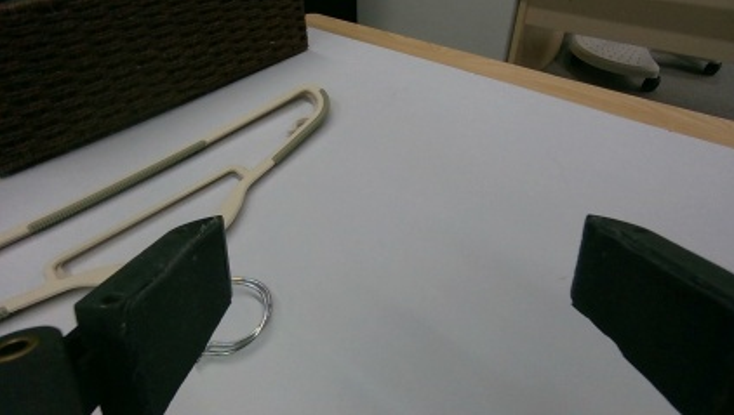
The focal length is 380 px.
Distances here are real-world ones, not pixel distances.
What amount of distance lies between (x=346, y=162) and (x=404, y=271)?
0.13 meters

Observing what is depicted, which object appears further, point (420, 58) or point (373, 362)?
point (420, 58)

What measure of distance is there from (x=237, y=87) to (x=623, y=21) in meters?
1.27

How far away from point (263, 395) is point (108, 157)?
29.0 cm

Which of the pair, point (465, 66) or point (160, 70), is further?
point (465, 66)

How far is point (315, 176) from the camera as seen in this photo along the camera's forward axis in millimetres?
321

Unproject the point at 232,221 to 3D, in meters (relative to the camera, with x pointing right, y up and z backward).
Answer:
(-0.101, -0.010, -0.284)

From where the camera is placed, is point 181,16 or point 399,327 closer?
point 399,327

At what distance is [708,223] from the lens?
263 millimetres

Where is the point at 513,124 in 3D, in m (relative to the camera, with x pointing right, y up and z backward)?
(0.142, 0.081, -0.364)

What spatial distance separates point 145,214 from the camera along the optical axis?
11.58 inches

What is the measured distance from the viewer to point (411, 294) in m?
0.23

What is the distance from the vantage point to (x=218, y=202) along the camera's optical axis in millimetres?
303

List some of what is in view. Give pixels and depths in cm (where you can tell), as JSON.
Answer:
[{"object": "table hanger", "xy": [251, 176]}, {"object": "basket", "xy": [129, 58], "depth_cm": 35.9}]

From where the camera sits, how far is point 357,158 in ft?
1.10

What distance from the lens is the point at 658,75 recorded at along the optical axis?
153.4cm

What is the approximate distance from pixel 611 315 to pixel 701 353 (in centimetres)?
1.8

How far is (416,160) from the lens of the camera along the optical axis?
331 mm
